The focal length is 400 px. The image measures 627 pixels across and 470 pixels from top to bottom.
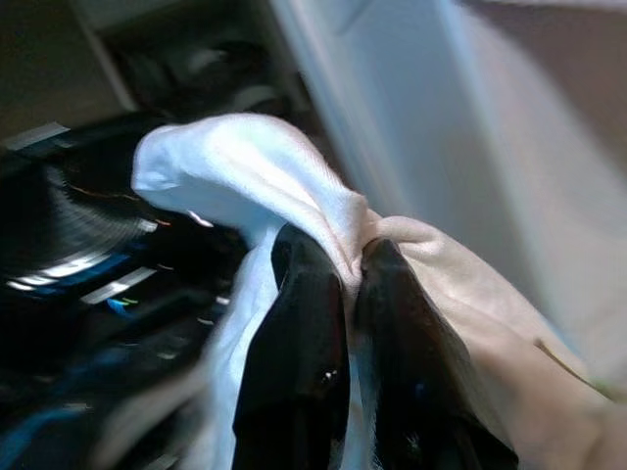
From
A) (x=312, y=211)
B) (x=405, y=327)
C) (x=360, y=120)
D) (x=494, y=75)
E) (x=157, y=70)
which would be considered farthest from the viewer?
(x=157, y=70)

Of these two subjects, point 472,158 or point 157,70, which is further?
point 157,70

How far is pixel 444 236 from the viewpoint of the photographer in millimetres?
116

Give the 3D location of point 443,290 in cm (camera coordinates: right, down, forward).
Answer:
(3.7, 1.7, 11.2)

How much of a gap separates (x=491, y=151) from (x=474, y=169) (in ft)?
0.074

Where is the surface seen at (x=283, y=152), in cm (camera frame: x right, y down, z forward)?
(-0.7, -1.9, 9.9)

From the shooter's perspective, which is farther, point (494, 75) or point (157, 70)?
point (157, 70)

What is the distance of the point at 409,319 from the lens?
0.065 m

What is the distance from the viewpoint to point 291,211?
90mm

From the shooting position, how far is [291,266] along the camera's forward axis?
7.8 centimetres

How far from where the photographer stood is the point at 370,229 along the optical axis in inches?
3.74

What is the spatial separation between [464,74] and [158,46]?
85.2cm

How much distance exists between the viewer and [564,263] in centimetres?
26.4

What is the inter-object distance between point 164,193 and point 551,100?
24.2cm

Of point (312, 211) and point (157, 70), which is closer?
point (312, 211)

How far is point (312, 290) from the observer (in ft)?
0.230

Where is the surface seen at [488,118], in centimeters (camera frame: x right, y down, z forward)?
(11.0, -6.9, 24.6)

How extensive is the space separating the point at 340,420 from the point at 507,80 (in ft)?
0.814

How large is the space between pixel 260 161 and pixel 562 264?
9.68 inches

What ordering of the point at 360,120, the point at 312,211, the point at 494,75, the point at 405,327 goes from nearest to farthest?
the point at 405,327 < the point at 312,211 < the point at 494,75 < the point at 360,120

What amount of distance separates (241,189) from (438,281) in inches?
2.37

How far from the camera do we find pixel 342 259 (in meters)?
0.082

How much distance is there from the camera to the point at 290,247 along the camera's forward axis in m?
0.084
